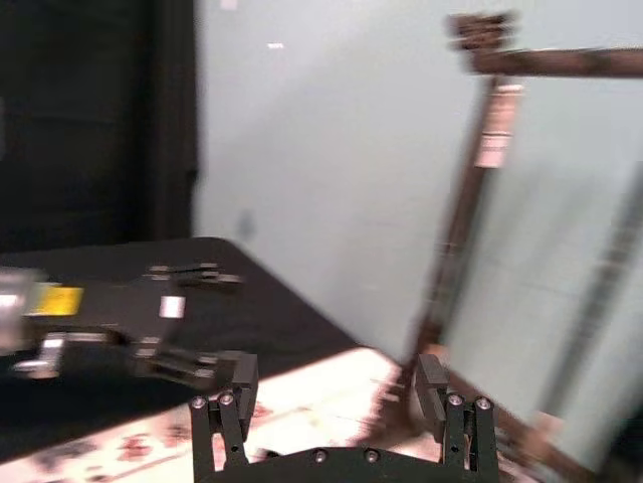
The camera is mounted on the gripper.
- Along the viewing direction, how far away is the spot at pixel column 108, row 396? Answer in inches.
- approximately 15.1 in
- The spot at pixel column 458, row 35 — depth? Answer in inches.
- approximately 11.2 in
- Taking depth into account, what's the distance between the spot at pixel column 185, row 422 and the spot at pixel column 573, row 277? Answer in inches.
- approximately 14.4 in
